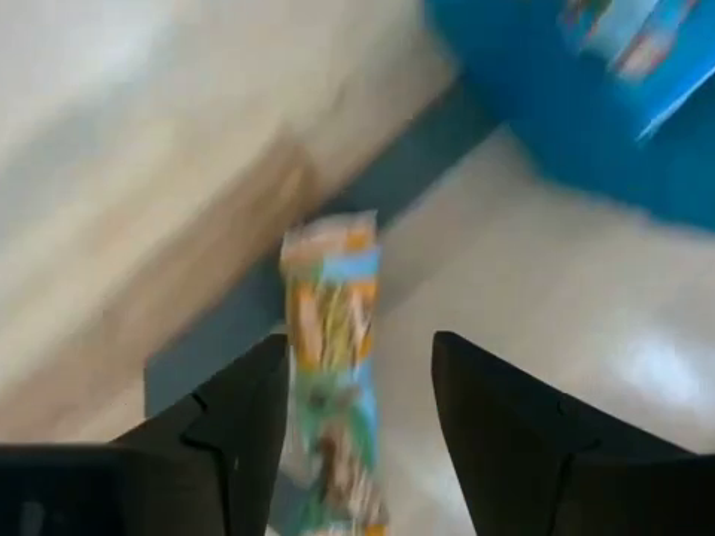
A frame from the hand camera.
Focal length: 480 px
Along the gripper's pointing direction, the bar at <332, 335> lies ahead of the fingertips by 2.5 inches.
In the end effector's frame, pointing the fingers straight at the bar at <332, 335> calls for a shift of 0.2 inches to the left and 1.1 inches down.
